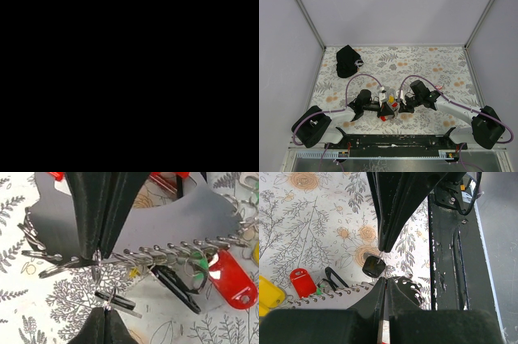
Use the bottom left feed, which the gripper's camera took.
Operator: In the real world, how wide is the red tag seen at (x=232, y=282)?
Robot: Approximately 0.9 in
Operator: Can u tell how long the red tag seen at (x=232, y=282) is
Robot: Approximately 1.6 in
Operator: The grey bar seen at (x=162, y=223) or the black tag seen at (x=173, y=286), farther from camera?
Robot: The black tag
